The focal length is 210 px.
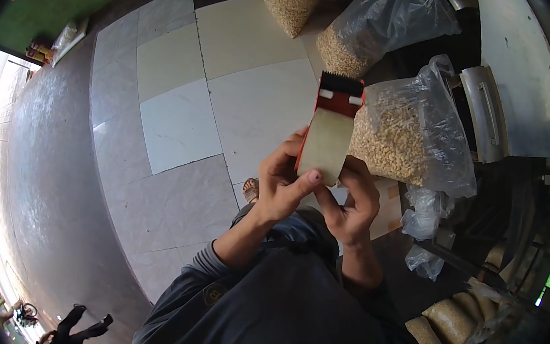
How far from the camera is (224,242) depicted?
13.34 inches

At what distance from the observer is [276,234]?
1.626ft

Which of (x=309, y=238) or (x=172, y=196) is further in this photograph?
(x=172, y=196)

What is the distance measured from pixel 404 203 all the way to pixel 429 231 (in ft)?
1.278

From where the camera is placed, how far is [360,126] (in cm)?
73.1

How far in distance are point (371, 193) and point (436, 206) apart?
1.691 meters

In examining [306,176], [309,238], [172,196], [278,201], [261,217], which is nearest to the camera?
[306,176]

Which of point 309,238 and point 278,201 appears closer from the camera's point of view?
point 278,201

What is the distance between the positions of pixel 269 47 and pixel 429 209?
1.930 metres

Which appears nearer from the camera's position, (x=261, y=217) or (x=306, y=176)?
(x=306, y=176)

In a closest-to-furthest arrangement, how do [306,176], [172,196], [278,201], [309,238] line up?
[306,176], [278,201], [309,238], [172,196]

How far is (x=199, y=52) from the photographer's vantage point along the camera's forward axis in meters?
1.438

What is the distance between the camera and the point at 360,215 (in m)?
0.241

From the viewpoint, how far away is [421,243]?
60.29 inches

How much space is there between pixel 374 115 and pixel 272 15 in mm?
1348

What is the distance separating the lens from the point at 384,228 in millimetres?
1688

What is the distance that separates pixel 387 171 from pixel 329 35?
1013 mm

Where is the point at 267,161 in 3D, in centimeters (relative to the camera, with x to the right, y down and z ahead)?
(-0.9, -1.4, 25.7)

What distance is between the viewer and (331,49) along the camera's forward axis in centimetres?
119.5

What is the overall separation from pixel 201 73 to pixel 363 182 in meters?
1.642

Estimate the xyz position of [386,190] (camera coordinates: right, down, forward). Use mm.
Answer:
(1000, 165, 1657)

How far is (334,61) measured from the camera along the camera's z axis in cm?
126.8

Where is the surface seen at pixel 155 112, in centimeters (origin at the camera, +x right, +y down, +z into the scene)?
(-100.6, -49.6, 147.2)
